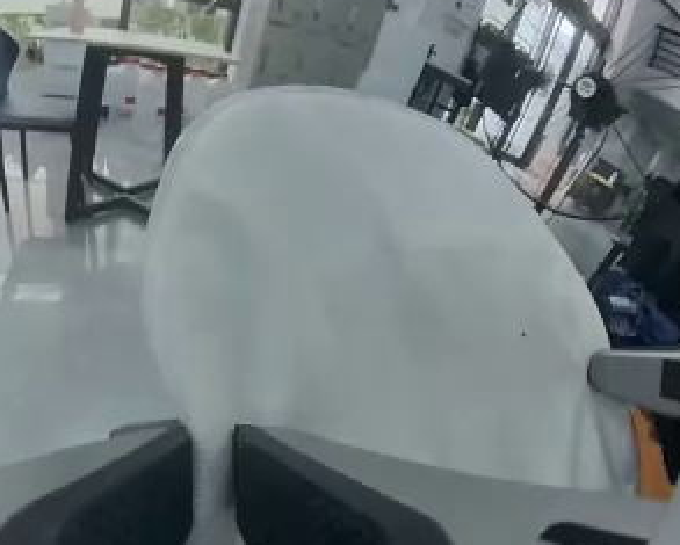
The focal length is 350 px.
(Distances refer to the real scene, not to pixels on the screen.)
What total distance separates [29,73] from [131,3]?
1.145 metres

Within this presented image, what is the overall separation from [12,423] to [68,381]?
20.2cm

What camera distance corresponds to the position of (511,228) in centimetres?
20.5

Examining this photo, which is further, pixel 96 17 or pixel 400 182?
pixel 96 17

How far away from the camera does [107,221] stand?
1400 millimetres

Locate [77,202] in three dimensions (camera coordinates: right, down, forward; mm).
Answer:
(-1134, -312, 1246)

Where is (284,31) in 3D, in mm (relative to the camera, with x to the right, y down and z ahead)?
(-333, -1933, 2490)

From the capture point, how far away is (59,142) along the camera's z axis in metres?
1.831

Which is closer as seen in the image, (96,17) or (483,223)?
(483,223)

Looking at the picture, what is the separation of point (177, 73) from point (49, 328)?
115.2 centimetres

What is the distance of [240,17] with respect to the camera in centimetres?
278.1

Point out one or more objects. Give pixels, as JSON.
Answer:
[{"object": "white fabric", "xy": [367, 281]}]

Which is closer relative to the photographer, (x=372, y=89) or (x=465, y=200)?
(x=465, y=200)

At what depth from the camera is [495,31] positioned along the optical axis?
412.9cm

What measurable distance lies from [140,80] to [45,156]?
1.027 metres

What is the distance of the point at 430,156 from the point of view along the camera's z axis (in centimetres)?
18.5

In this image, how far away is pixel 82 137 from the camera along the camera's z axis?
3.619ft

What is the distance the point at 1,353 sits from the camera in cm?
72.1
